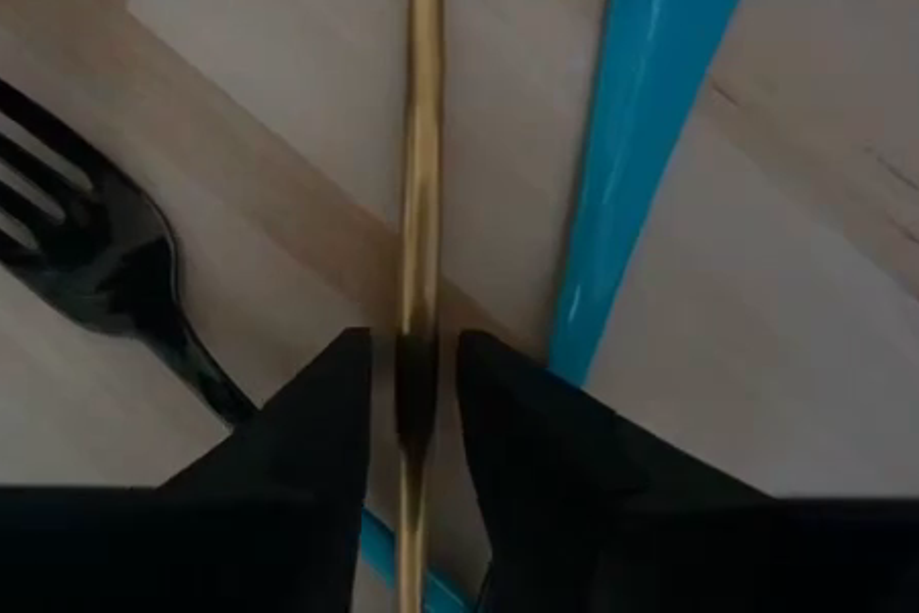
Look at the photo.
**After a 90-degree clockwise rotation of the image, is the dark fork seen at <101, 264> positioned above or below the gold utensil seen at <417, 307>?
A: below
B: above**
B

**Is the x-value of the dark fork seen at <101, 264> larger than that of the gold utensil seen at <417, 307> in the image?
A: no
B: yes**
A

